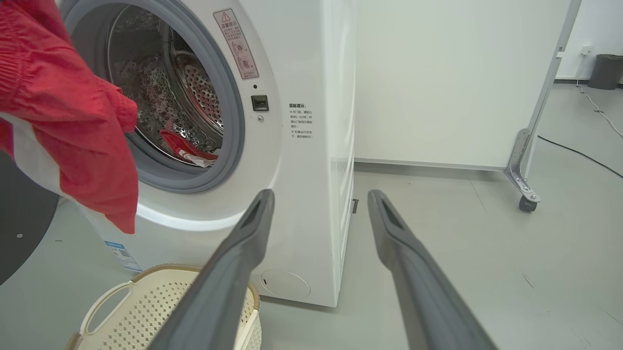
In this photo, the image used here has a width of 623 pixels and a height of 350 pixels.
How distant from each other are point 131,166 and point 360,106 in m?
0.71

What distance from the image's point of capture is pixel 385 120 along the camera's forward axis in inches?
32.37

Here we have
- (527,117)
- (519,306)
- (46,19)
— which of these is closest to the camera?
(46,19)

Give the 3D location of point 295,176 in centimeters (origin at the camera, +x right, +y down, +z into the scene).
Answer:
(-1.9, 0.6, 32.3)

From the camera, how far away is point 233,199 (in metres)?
0.39

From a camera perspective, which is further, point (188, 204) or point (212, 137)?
point (212, 137)

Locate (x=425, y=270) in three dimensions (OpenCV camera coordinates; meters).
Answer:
(0.032, 0.027, 0.065)

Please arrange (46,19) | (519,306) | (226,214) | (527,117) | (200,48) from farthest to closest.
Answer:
(527,117) → (519,306) → (226,214) → (200,48) → (46,19)

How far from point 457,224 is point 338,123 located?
22.72 inches

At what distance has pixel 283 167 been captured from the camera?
12.58 inches

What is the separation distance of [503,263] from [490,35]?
585 mm

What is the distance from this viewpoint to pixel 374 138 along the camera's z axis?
34.29 inches

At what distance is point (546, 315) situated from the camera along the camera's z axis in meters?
0.46

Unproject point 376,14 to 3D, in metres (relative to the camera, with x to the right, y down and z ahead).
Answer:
(0.184, -0.435, 0.655)

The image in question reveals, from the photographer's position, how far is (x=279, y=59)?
9.75 inches

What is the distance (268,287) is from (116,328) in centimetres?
26.8

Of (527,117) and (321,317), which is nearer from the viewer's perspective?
(321,317)

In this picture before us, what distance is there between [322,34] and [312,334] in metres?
0.50

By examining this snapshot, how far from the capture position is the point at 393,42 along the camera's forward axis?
2.240 ft

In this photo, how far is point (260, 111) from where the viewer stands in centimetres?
30.3

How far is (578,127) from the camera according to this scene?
120.7 cm

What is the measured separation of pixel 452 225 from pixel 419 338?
76.1 cm
